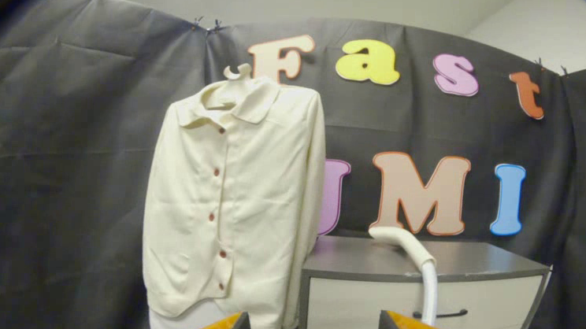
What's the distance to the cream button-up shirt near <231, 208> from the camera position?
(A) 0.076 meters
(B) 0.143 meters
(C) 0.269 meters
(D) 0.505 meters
D
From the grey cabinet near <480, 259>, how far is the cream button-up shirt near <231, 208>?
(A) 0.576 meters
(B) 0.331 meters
A
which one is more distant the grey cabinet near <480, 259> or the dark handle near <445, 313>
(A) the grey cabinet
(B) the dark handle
A
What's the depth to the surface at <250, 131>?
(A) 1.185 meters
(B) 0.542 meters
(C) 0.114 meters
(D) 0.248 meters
B
